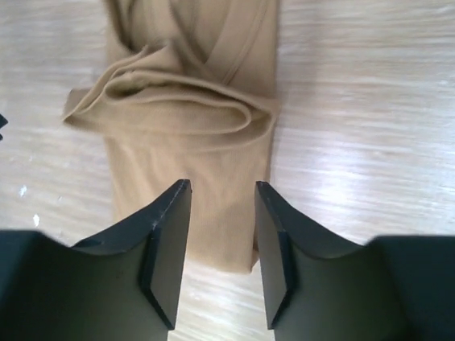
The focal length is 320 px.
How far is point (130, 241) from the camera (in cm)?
7.3
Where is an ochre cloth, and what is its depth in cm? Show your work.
Pixel: (181, 105)
Edges: (92, 88), (276, 116)
Size in pixels = sqrt((276 - 92)**2 + (116 - 88)**2) = 186 px
Real size ~ 13.7 cm
Distance = focal length * real size / size in pixels = 320 * 13.7 / 186 = 23.6 cm
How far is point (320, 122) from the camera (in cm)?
22.5
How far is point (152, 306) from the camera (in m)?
0.078
